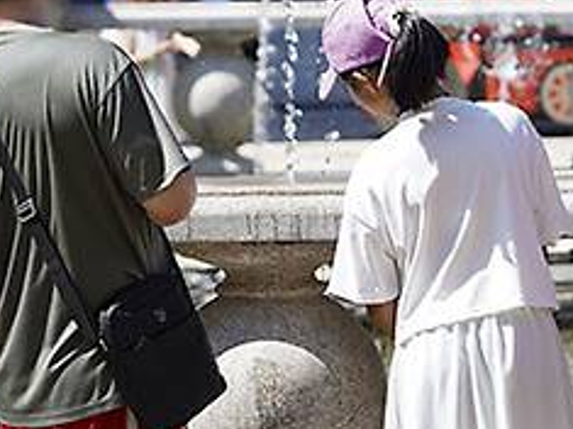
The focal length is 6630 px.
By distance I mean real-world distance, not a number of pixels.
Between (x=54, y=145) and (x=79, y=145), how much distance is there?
45 millimetres

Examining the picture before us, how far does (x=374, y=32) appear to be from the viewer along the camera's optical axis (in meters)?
10.5

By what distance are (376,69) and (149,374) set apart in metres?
0.79

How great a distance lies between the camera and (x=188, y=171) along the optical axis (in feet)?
32.7

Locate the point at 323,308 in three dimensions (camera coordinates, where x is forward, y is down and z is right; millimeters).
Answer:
(11613, 164, 64)

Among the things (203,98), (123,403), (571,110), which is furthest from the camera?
(571,110)

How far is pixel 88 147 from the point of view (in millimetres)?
9969

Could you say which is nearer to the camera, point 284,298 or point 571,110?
point 284,298

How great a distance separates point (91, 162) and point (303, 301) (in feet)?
5.50

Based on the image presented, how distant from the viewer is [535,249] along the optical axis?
10527 millimetres

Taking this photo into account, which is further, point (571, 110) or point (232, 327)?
point (571, 110)

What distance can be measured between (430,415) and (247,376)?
0.97 meters

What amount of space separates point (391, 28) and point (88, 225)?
0.73 meters

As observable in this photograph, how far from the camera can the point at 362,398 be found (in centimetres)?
1155

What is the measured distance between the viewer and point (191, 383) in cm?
1011

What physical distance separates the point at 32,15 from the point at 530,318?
0.95 meters

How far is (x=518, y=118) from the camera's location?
1059 centimetres

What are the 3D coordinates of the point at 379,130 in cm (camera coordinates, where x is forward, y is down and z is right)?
(3353, -43, 47)

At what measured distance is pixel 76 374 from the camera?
33.0 ft

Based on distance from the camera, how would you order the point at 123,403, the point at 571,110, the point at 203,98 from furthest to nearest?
the point at 571,110 > the point at 203,98 > the point at 123,403

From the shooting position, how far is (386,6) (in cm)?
1054

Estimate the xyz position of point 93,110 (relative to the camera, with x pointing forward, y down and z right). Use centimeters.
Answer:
(994, -16, -29)
